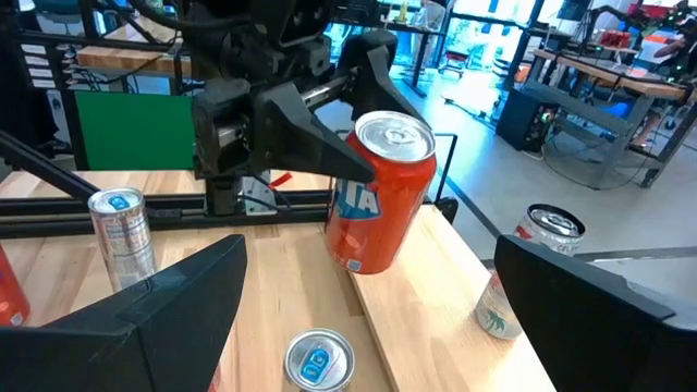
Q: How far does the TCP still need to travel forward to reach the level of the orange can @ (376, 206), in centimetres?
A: Approximately 11.7 cm.
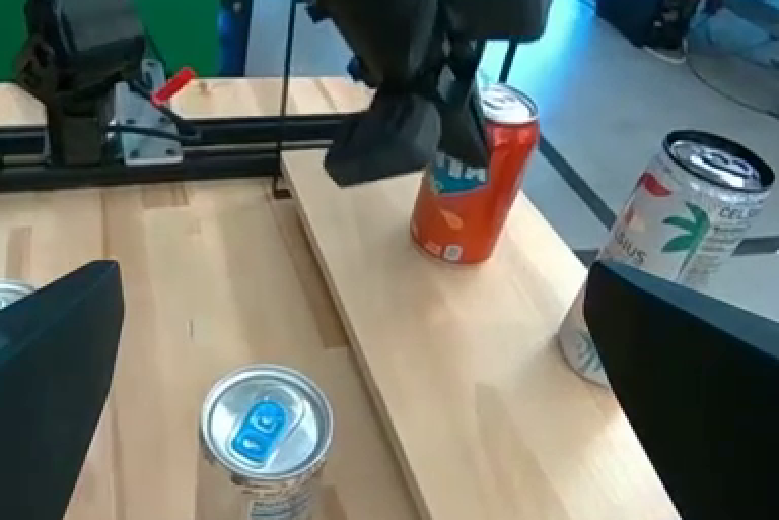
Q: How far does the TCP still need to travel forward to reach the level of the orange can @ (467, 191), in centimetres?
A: Approximately 31.1 cm.
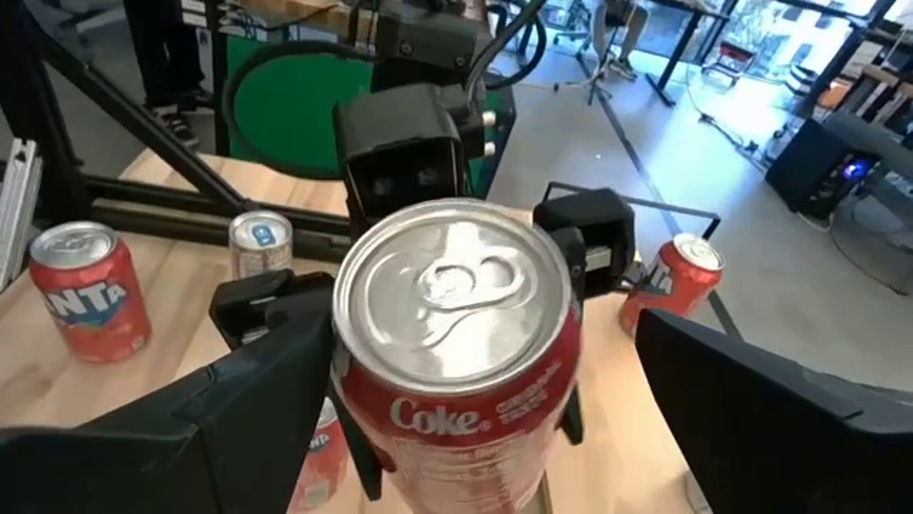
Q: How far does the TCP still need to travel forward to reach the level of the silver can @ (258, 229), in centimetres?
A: Approximately 29.1 cm.
